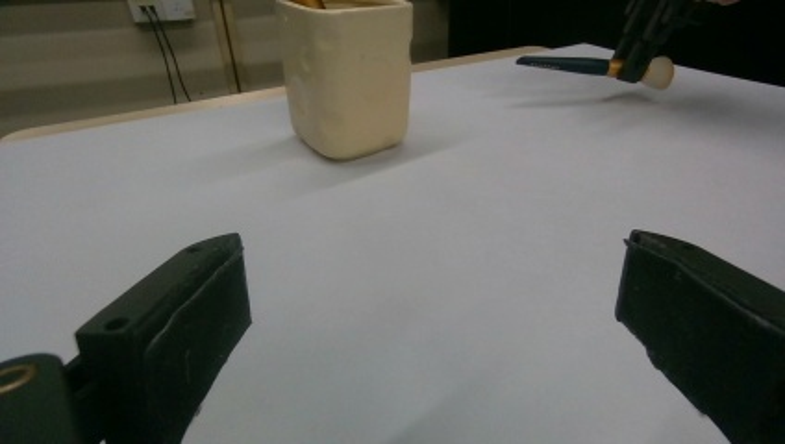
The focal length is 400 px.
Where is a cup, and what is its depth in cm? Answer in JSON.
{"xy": [345, 41], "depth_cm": 26.1}
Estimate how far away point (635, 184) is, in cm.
29.9
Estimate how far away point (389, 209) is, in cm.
26.5
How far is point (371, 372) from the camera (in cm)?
16.7
